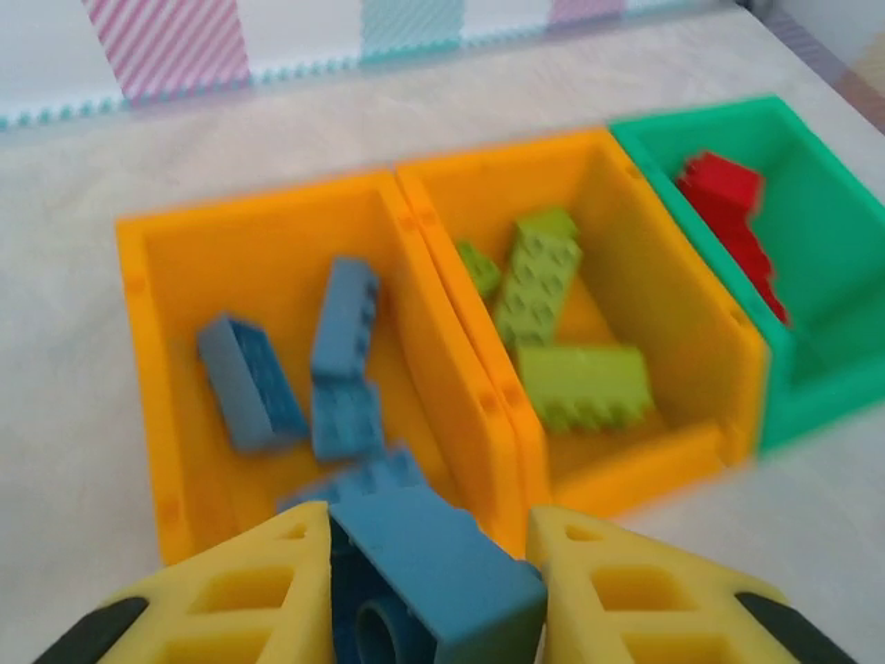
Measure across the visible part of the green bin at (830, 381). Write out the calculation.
Physical size: about 17.9 cm
Opposite edges: (719, 106), (858, 410)
Size in pixels = sqrt((858 - 719)^2 + (410 - 106)^2) = 334 px
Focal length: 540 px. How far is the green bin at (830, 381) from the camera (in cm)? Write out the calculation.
Depth = focal length * physical size / size in pixels = 540 * 17.9 / 334 = 28.9 cm
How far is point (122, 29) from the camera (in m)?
0.338
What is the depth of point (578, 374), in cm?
26.0
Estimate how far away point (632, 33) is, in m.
0.472
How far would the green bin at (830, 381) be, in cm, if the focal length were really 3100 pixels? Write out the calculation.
Depth = focal length * physical size / size in pixels = 3100 * 17.9 / 334 = 166.1 cm
